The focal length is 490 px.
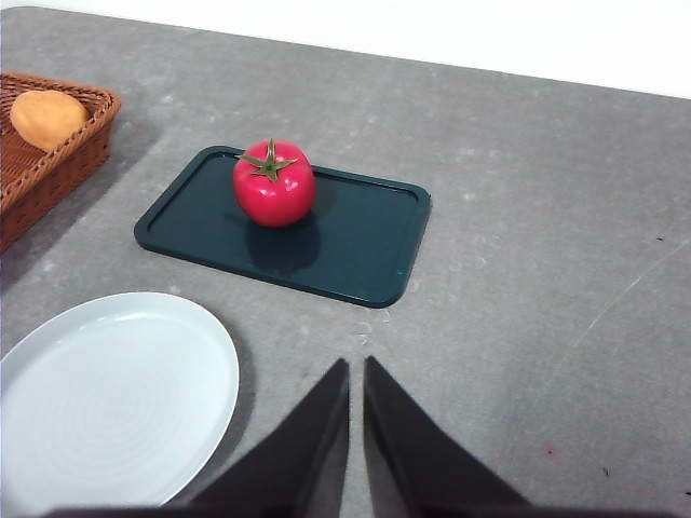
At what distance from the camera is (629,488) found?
32.2 cm

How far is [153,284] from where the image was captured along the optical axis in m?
0.433

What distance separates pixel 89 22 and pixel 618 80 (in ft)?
2.644

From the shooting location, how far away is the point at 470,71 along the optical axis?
0.687 metres

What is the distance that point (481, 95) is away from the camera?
0.645 metres

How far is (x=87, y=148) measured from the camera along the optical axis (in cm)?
50.3

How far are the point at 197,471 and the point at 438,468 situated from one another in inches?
11.31

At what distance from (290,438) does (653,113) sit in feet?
2.274

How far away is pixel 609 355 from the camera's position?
388mm

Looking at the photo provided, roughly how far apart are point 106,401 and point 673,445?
0.404 metres

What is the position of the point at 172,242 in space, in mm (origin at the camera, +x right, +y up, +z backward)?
(-172, 15, -462)

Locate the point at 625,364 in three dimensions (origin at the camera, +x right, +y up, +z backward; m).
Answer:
(0.212, -0.084, -0.383)

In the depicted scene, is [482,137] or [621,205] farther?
[482,137]

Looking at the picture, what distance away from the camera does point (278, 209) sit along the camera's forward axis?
1.438 feet

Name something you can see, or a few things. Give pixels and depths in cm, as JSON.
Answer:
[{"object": "plate", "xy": [65, 453], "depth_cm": 33.1}, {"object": "tomato", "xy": [274, 182], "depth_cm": 43.4}]

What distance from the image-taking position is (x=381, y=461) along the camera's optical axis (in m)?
0.093

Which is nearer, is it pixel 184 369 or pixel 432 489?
pixel 432 489

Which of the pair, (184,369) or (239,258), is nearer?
(184,369)
